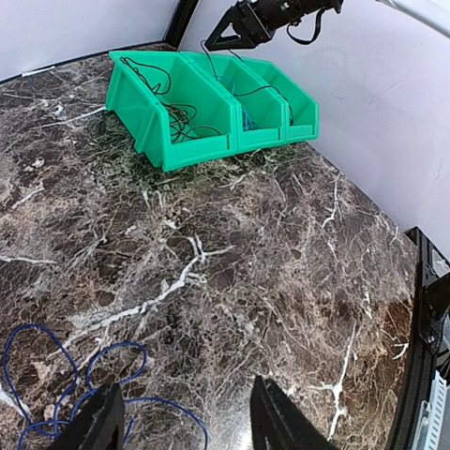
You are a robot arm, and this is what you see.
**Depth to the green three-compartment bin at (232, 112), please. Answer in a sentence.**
The estimated depth of the green three-compartment bin at (232, 112) from the camera is 15.6 inches.

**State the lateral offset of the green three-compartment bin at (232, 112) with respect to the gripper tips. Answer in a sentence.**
With respect to the gripper tips, the lateral displacement of the green three-compartment bin at (232, 112) is 2.5 inches right.

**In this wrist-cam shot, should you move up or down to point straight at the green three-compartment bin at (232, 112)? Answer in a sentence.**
In the camera picture, the vertical way to aim at the green three-compartment bin at (232, 112) is up.

